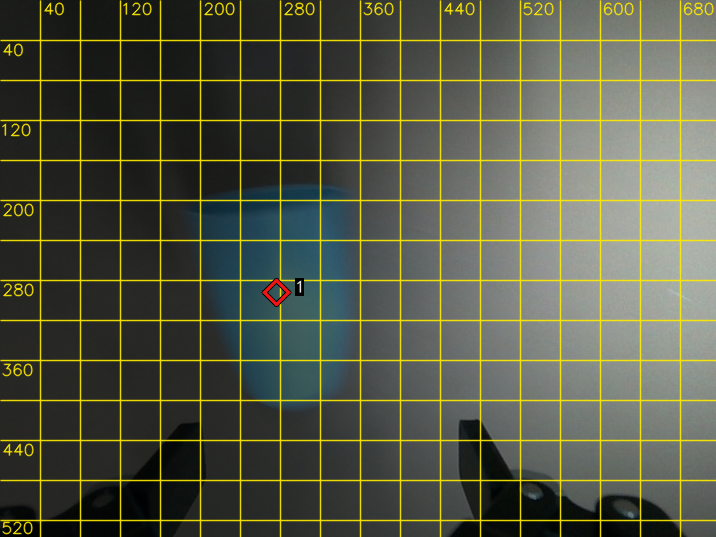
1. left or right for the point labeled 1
left
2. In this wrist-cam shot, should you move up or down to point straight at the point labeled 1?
up
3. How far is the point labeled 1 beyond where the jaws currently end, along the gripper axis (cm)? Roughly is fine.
4
